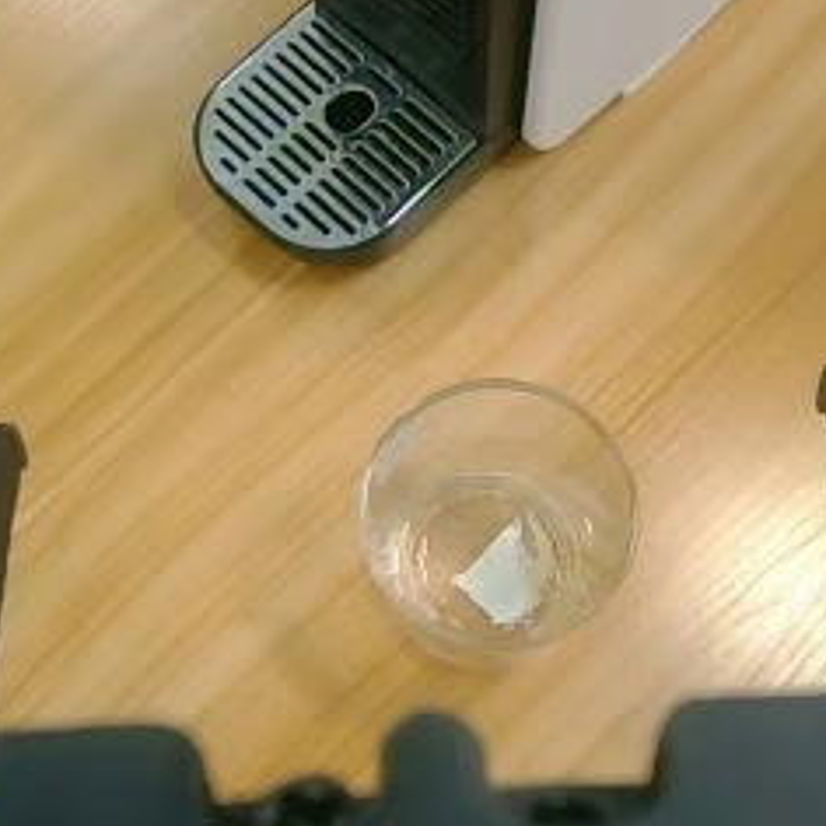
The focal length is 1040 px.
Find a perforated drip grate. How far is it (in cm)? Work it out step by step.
Position in the image: (316, 134)
Endpoints: (251, 215), (397, 69)
Span in the image = √((397 − 251)² + (215 − 69)²) = 206 px
Physical span ≈ 7.4 cm
Depth = focal length × physical span ÷ span in the image = 1040 × 7.4 ÷ 206 = 37.4 cm
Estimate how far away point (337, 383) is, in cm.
36.3
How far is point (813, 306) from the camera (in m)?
0.37
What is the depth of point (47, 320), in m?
0.37
